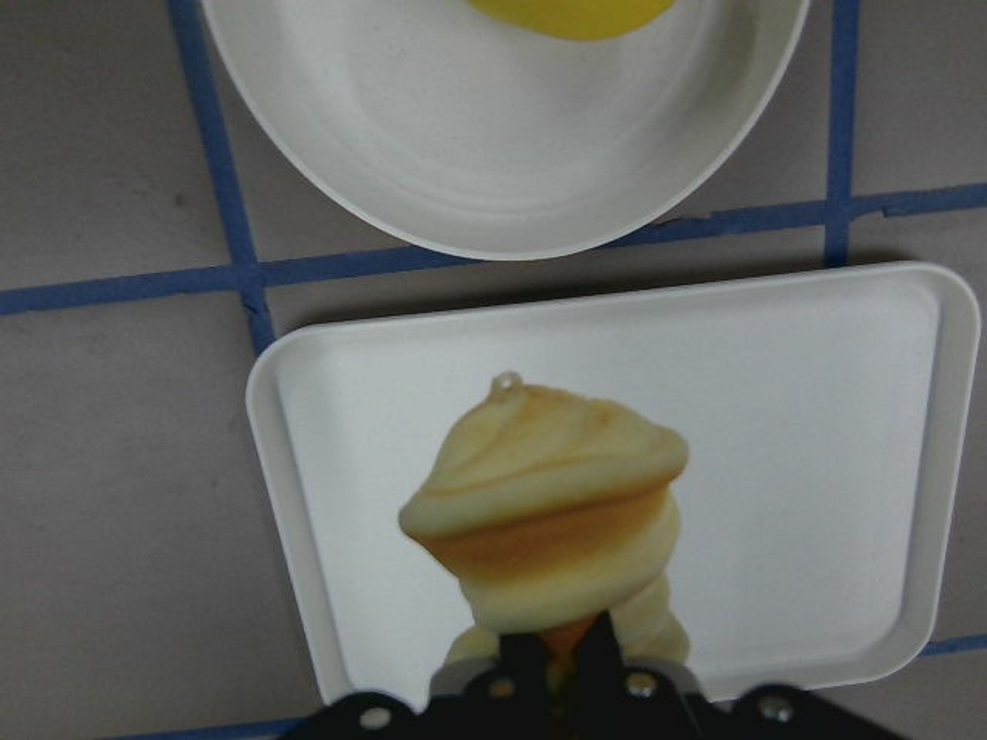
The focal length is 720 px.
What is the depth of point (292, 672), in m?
0.36
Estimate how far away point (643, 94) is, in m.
0.26
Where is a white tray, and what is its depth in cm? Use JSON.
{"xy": [813, 389], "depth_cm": 31.6}
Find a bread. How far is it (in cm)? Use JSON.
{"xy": [546, 507], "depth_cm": 12.7}
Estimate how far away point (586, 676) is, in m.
0.12
